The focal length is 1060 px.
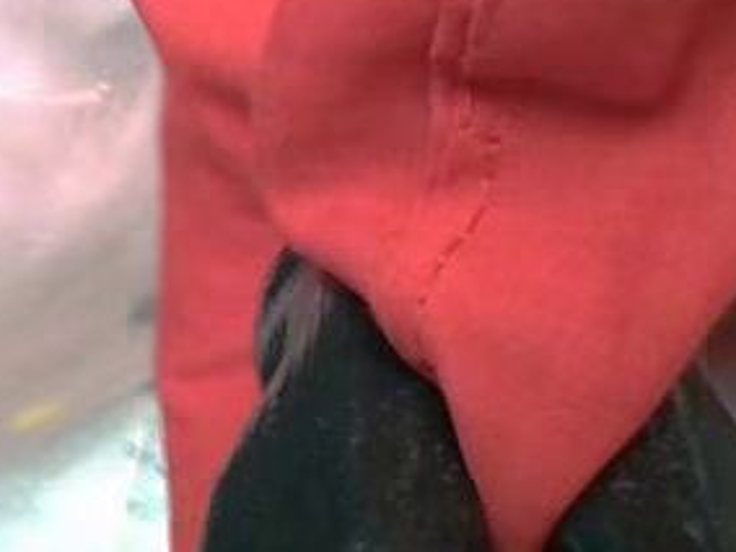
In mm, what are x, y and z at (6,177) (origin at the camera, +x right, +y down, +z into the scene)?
(-151, -42, 441)

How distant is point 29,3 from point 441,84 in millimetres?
392

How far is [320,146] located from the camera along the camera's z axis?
0.066 m

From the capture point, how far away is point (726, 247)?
2.38 inches

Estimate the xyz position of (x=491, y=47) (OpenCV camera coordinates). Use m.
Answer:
(0.007, -0.013, 0.059)

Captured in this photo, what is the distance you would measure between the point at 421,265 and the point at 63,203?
41.7 cm

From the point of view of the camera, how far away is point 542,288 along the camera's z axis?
6.0cm

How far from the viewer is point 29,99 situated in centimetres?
42.9

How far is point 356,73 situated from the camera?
62 millimetres

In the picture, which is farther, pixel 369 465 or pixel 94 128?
pixel 94 128

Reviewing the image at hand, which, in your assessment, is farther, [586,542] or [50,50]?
[50,50]

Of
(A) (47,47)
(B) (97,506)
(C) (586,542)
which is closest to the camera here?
(C) (586,542)

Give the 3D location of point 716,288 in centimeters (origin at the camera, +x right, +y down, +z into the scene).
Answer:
(2.0, 0.1, 6.1)

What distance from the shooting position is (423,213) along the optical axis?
6.3cm

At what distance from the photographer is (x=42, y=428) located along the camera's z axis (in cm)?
58.0

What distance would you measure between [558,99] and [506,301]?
12 millimetres

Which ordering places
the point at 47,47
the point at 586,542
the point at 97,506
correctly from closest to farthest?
the point at 586,542
the point at 47,47
the point at 97,506

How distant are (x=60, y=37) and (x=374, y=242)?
391 mm

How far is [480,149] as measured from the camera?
0.062 meters

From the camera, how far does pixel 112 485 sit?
0.695m

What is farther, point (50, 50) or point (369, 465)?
point (50, 50)

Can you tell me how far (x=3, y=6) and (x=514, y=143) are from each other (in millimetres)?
396
